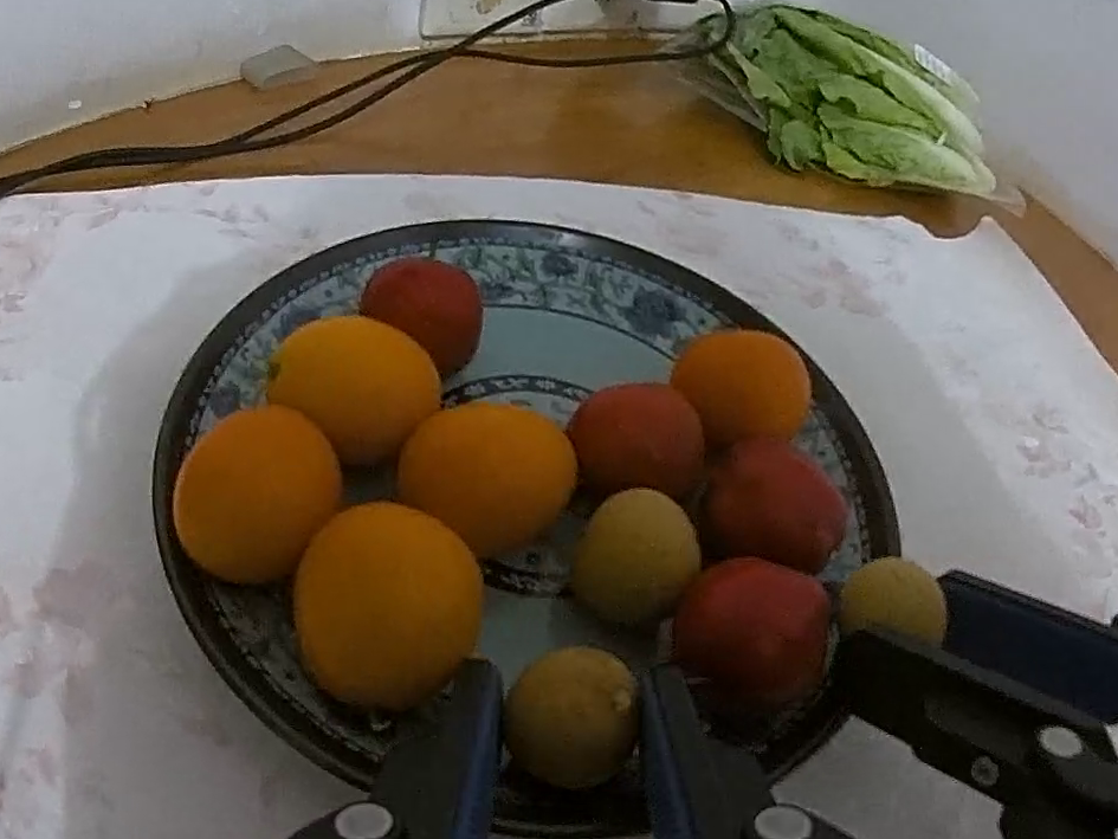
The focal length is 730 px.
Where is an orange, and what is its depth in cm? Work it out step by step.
Pixel: (386, 601)
Endpoints: (353, 704), (417, 511)
Apparent span = √((417 - 353)² + (704 - 511)²) = 203 px
Real span ≈ 3.4 cm
Distance from the camera = focal length × real span / apparent span = 730 × 3.4 / 203 = 12.2 cm
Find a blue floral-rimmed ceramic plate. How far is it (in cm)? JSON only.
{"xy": [582, 312], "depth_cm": 21.1}
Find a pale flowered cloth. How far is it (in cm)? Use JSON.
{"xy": [17, 665], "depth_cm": 11.8}
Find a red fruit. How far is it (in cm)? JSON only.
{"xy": [425, 297], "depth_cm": 16.4}
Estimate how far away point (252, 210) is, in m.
0.234
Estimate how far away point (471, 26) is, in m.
0.372
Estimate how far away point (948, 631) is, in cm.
13.6
